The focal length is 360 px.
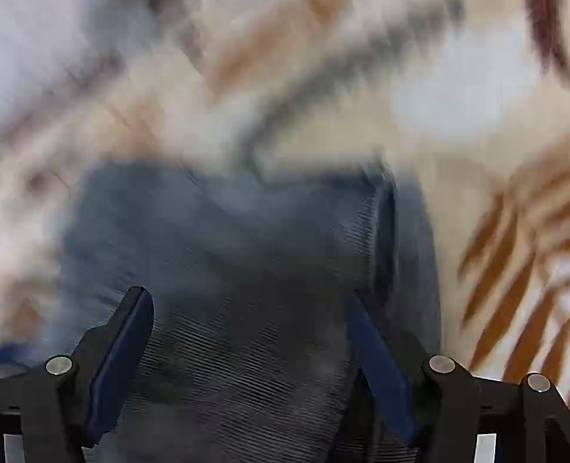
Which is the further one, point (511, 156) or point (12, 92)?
point (12, 92)

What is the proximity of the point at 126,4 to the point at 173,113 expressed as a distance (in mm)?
232

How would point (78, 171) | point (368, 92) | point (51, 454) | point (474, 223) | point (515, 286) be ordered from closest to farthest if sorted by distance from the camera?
point (51, 454), point (515, 286), point (474, 223), point (368, 92), point (78, 171)

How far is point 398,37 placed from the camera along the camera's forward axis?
24.9 cm

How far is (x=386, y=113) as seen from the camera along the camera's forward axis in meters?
0.222

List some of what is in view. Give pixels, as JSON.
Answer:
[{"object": "pants", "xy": [240, 253]}]

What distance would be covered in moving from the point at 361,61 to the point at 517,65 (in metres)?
0.120

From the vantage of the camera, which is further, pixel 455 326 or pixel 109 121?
pixel 109 121

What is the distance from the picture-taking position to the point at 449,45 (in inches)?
8.84

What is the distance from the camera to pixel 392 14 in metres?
0.263

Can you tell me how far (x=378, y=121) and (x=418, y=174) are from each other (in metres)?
0.050

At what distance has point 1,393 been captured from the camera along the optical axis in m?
0.061

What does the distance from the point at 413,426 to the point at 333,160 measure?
0.573 feet

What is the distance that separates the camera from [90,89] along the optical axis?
1.399 ft

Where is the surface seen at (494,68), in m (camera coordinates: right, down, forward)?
(0.146, -0.105, 0.200)

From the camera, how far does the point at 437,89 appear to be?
21.4 cm

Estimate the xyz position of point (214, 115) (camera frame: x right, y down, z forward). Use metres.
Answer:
(-0.057, -0.096, 0.288)

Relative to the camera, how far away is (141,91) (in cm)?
36.2
